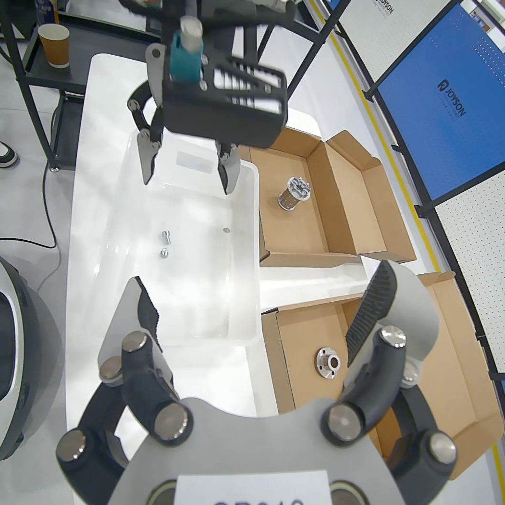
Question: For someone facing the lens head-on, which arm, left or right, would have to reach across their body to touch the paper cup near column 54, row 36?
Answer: left

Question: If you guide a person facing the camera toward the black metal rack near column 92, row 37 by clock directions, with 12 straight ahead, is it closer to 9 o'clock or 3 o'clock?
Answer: 3 o'clock

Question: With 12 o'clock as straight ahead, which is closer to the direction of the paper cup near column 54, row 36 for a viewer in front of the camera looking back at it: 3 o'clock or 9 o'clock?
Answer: 3 o'clock

